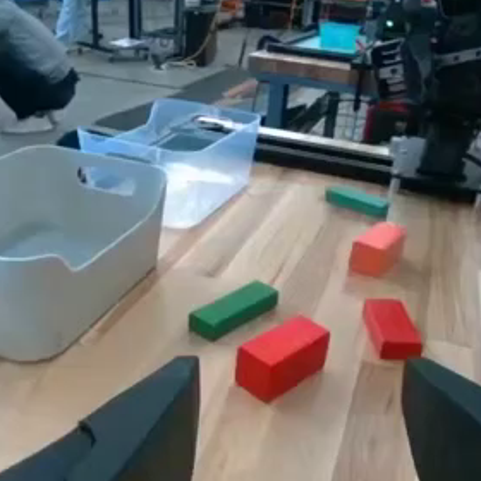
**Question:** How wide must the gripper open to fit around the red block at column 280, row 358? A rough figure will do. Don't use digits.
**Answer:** Thirty-eight millimetres.

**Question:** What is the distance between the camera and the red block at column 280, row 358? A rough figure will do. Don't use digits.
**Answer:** Three hundred forty-six millimetres.

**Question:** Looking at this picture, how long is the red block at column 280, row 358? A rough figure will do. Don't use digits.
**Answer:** Seventy millimetres.

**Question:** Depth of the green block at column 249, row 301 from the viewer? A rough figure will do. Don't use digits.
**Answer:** Four hundred twenty-nine millimetres.

